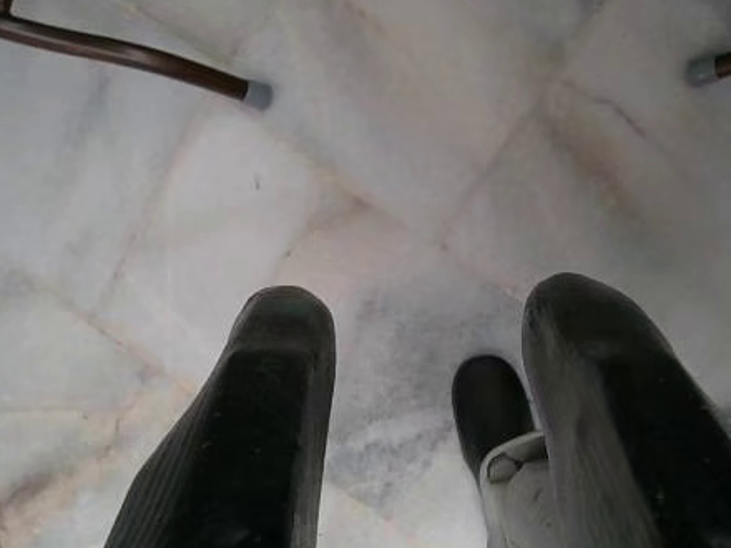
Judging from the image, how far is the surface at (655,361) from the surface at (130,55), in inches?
24.4
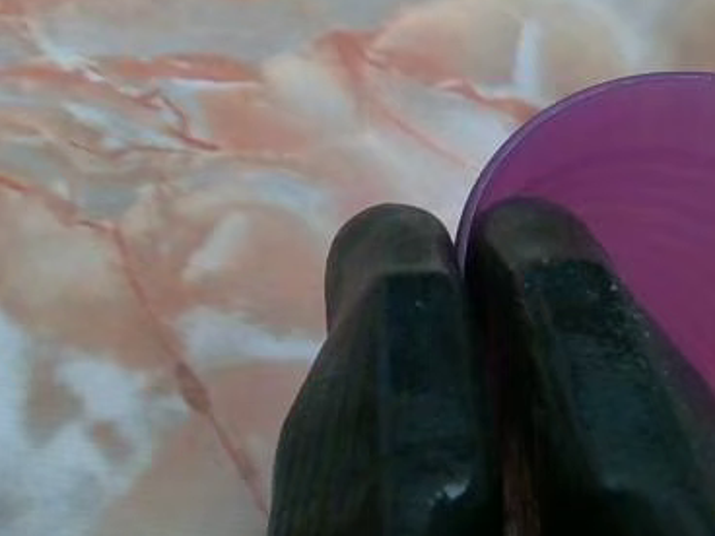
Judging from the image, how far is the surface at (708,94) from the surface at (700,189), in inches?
0.7
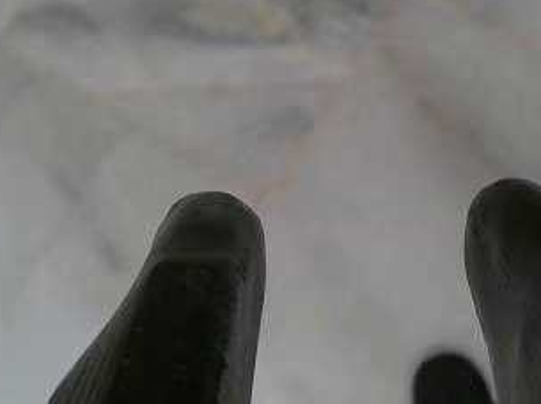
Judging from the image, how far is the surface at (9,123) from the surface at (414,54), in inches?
16.1
